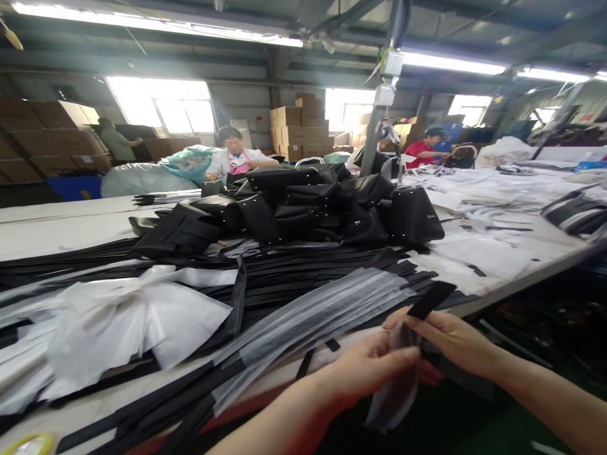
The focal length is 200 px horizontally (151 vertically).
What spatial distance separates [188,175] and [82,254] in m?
2.075

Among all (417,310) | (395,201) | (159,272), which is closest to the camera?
(417,310)

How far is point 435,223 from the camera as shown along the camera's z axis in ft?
2.418

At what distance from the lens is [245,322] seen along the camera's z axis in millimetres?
443

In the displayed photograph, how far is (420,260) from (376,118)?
0.887 meters

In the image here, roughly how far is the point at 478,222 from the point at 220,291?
1164mm

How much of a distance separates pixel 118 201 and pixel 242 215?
122.3cm

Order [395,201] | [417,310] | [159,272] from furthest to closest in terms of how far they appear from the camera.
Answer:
[395,201] > [159,272] > [417,310]

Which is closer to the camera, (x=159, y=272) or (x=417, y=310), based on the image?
(x=417, y=310)

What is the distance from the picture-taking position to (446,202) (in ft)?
3.602

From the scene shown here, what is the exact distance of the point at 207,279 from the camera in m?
0.535

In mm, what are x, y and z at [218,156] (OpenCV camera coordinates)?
(-721, -796, 1671)

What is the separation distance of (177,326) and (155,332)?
0.142ft

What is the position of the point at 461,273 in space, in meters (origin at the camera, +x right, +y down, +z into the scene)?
(0.513, 0.196, 0.650)

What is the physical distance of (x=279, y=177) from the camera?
78.0 centimetres

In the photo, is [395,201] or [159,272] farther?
[395,201]

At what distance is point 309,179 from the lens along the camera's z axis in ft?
2.514

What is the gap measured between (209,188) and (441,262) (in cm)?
108.2

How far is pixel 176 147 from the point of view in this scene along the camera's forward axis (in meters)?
3.931

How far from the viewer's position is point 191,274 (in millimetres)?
531

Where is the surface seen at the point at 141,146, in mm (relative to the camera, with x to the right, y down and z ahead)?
(-2776, -1838, 3345)

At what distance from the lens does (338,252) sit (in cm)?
73.0
